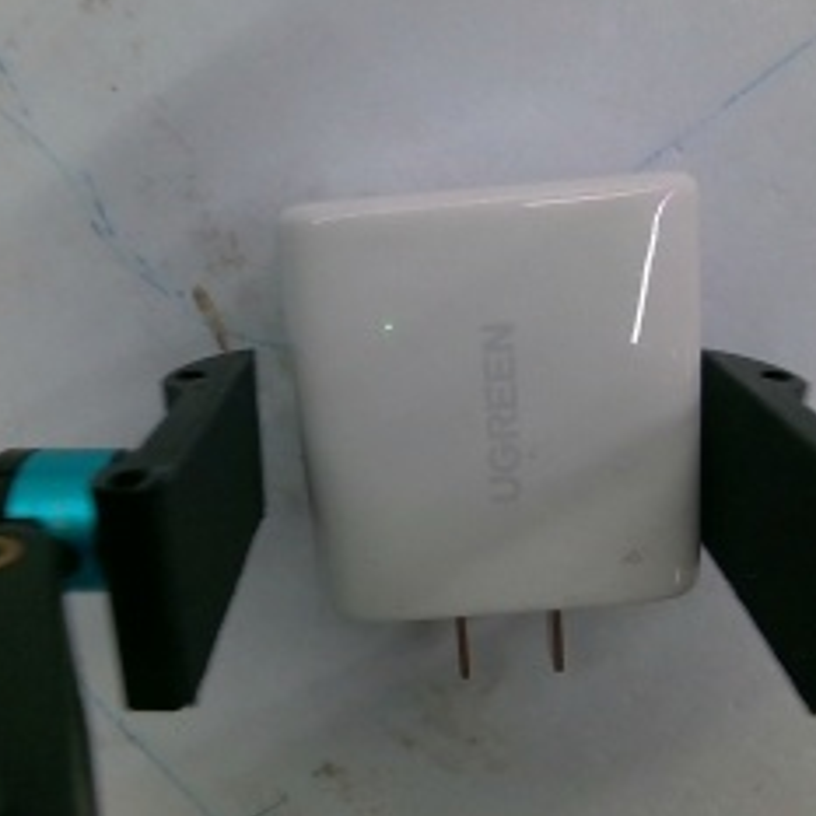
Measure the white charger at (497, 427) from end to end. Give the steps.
Physical size ≈ 5.0 cm
Edge pixels: (487, 189), (506, 609)
Size in the image = √((506 − 487)² + (609 − 189)²) = 420 px
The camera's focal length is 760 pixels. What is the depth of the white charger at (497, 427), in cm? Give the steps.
Distance = focal length × physical size ÷ size in the image = 760 × 5.0 ÷ 420 = 9.0 cm
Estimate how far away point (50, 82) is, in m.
0.10
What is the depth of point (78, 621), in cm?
10.6
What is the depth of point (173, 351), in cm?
10.7
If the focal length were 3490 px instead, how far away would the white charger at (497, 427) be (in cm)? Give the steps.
Distance = focal length × physical size ÷ size in the image = 3490 × 5.0 ÷ 420 = 41.5 cm
